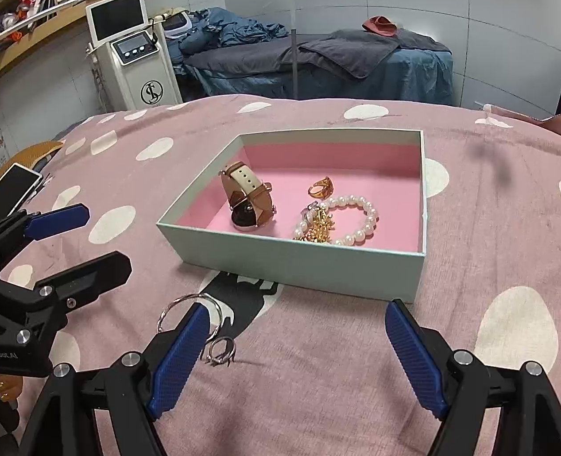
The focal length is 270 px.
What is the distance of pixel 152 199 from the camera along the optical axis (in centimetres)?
31.2

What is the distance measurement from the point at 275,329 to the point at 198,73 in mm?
1760

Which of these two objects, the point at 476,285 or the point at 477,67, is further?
the point at 477,67

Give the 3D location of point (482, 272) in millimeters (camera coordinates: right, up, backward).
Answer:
(139, -31, -147)

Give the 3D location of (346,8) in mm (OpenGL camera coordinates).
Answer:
(363, 1312, -1187)

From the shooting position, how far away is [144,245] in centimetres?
25.4

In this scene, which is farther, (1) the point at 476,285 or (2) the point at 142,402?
(1) the point at 476,285

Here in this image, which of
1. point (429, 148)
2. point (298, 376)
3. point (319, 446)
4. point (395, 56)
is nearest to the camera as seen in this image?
point (319, 446)

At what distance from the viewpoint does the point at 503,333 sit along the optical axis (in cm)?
11.3

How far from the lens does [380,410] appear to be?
11.2 cm

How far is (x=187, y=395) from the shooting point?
14.2 cm

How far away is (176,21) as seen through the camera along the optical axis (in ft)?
5.429

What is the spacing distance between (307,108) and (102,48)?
1326 millimetres

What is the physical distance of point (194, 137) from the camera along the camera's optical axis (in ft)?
1.364

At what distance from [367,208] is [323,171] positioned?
0.080m

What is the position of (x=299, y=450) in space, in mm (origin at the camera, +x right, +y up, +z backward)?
(8, -115, -105)

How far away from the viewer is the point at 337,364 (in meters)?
0.140

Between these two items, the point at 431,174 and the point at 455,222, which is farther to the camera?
the point at 431,174

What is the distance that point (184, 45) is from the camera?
1490 millimetres

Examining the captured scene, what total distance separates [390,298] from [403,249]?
0.045 meters

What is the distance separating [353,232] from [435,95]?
3.030 feet

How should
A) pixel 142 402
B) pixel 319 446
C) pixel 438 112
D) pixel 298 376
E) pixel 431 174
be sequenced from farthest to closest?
pixel 438 112, pixel 431 174, pixel 298 376, pixel 319 446, pixel 142 402

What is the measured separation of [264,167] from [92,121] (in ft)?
2.762
